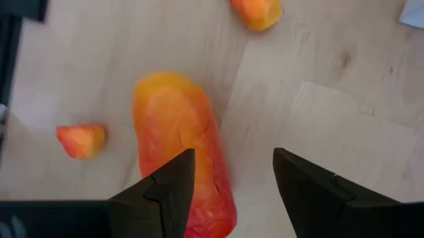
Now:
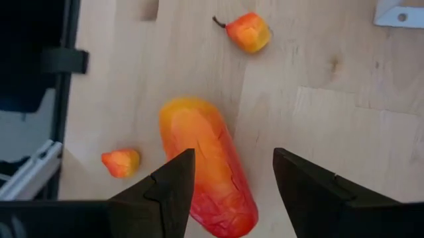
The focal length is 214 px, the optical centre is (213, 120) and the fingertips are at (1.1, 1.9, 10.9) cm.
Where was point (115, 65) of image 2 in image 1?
[83, 18]
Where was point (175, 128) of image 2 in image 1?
[152, 110]
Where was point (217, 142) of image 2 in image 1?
[202, 134]
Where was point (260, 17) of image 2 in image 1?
out of view
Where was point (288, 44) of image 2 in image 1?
[299, 29]
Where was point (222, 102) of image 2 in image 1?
[211, 83]
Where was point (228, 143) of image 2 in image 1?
[214, 136]
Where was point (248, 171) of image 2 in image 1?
[231, 170]
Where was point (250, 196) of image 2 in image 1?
[231, 199]
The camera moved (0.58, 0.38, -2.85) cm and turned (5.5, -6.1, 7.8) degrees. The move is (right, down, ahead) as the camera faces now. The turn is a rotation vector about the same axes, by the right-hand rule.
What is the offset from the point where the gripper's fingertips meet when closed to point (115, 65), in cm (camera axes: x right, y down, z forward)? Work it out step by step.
In image 1: (83, 18)
Lens distortion: small
Without the rotation = (83, 18) rotated by (-5.5, 6.1, -7.8) degrees = (106, 62)
Parallax in x = 106 - 115 = -9 px, too small to triangulate
Estimated depth: about 21.4 cm
Right of the camera = (x - centre x) * depth / focal length = (115 - 213) * 21.4 / 214 = -9.8 cm
Down from the camera = (y - centre y) * depth / focal length = (65 - 120) * 21.4 / 214 = -5.5 cm
From the fingertips = (right, down, depth) - fingertips = (-9.8, -5.5, 21.4) - (1.1, 1.9, 10.9) = (-10.9, -7.4, 10.5) cm
Would closing now pinch that exact spot? no
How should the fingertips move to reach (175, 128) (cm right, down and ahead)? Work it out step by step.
In image 1: (152, 110)
Lens distortion: small
Without the rotation = (152, 110) rotated by (-5.5, 6.1, -7.8) degrees = (176, 137)
Parallax in y = 137 - 128 = 9 px, too small to triangulate
Estimated depth: about 15.5 cm
Right of the camera = (x - centre x) * depth / focal length = (175 - 213) * 15.5 / 214 = -2.8 cm
Down from the camera = (y - centre y) * depth / focal length = (128 - 120) * 15.5 / 214 = 0.6 cm
From the fingertips = (right, down, depth) - fingertips = (-2.8, 0.6, 15.5) - (1.1, 1.9, 10.9) = (-3.9, -1.3, 4.6) cm
Would closing now pinch that exact spot? no
